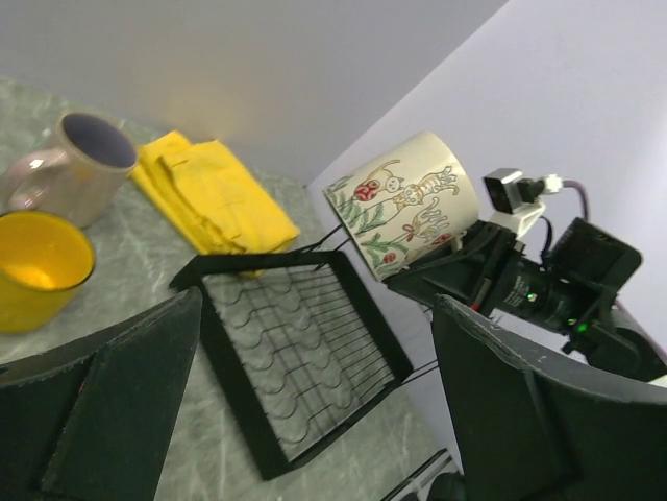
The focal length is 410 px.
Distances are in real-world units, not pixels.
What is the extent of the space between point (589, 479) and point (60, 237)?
46.0 centimetres

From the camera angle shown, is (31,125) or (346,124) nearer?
(31,125)

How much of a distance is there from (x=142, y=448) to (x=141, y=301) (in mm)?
447

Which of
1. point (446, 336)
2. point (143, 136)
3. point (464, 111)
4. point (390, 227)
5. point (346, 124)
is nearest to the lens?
point (446, 336)

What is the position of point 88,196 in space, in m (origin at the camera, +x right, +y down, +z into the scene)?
(-0.277, -0.064, 0.459)

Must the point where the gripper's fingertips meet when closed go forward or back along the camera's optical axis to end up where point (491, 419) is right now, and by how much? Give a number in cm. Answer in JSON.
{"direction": "back", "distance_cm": 5.5}

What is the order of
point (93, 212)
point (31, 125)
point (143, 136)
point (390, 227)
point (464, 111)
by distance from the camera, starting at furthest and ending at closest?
point (464, 111)
point (143, 136)
point (31, 125)
point (93, 212)
point (390, 227)

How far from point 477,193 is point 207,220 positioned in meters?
0.55

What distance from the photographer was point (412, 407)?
834 mm

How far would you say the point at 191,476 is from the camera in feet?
1.41

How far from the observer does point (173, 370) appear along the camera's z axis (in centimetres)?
12.4

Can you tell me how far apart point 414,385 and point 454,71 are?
69.2 centimetres

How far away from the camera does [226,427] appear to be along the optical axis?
0.49m

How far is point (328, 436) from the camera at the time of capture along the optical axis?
54.6cm

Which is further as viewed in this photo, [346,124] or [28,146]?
[346,124]

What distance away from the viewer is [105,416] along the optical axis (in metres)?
0.09

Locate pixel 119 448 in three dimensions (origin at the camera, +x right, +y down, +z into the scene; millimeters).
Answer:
(-49, 45, 94)

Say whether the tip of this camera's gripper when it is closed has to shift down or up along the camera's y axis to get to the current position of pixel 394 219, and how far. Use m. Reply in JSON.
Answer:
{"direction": "up", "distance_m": 0.045}

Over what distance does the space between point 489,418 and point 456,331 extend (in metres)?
0.03

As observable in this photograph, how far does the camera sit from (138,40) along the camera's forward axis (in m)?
0.60

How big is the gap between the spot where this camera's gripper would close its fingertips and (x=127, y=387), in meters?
0.07

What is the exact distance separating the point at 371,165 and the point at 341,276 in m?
0.51

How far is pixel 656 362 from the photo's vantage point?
1.242ft

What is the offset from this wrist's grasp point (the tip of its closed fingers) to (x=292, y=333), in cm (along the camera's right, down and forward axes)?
(-5.8, 11.1, 50.5)

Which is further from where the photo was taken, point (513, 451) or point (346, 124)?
point (346, 124)

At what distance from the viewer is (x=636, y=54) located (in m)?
0.71

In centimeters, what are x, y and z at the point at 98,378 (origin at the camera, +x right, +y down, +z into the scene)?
(-4.9, 2.6, 8.5)
